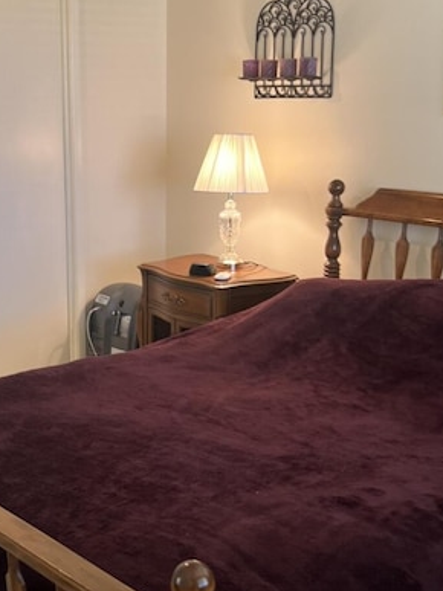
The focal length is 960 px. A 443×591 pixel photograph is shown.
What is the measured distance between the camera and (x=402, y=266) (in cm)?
340

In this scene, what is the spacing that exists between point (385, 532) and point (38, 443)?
2.85 feet

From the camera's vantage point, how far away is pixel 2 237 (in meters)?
4.09

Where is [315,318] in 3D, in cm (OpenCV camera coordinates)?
(29, 7, 305)

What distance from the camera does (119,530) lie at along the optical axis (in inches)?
73.8

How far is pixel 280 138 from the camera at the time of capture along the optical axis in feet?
12.9

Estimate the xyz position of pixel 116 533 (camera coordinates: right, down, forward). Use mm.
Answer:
(-206, 470, 1863)

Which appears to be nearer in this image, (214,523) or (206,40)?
(214,523)

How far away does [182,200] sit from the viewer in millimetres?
4482

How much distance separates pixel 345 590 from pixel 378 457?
58 centimetres

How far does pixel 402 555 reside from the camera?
185 centimetres

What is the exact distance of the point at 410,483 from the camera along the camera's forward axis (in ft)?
6.97

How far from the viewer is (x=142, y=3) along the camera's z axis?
431 centimetres

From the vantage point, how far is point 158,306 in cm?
393

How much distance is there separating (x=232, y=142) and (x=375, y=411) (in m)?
1.45

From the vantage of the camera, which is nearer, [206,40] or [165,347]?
[165,347]

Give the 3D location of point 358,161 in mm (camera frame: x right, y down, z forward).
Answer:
(504, -498, 3630)

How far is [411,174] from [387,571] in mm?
1928

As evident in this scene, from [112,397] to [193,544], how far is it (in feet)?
2.91

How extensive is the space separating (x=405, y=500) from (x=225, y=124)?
2.48 metres

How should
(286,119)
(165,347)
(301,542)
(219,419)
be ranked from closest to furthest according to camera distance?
(301,542) < (219,419) < (165,347) < (286,119)

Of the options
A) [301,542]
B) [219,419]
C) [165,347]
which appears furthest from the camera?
[165,347]

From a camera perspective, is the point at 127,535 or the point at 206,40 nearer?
the point at 127,535
